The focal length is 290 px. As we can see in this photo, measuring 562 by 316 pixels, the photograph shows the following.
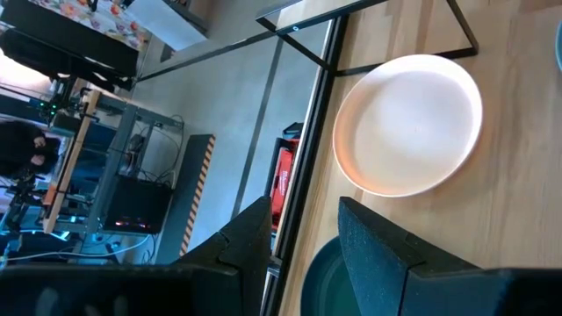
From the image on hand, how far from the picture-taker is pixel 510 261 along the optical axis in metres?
0.263

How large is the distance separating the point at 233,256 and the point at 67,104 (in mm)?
3271

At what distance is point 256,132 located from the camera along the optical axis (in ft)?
6.850

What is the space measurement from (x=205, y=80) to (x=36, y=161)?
1.844 metres

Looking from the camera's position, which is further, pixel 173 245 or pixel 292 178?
pixel 173 245

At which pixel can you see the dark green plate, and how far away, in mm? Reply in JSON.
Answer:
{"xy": [325, 280], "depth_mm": 378}

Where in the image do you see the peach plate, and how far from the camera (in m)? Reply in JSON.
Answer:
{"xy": [408, 125], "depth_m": 0.367}

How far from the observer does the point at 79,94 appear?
2.682 metres

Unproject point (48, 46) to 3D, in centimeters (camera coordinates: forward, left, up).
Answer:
(395.9, 329.8, 159.9)

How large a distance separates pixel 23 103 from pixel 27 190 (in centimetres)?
139.3

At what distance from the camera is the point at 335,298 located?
36.9 cm

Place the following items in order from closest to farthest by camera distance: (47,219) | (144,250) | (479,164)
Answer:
(479,164), (47,219), (144,250)

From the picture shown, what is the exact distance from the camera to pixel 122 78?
15.288 feet

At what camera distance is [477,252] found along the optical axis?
0.925ft

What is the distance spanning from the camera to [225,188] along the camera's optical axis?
219.7 cm

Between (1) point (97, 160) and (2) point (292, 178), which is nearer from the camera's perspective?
(2) point (292, 178)

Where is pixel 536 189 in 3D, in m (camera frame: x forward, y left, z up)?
(0.264, -0.237, -0.027)

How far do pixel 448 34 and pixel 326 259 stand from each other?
33.1 centimetres

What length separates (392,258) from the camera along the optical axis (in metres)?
0.065
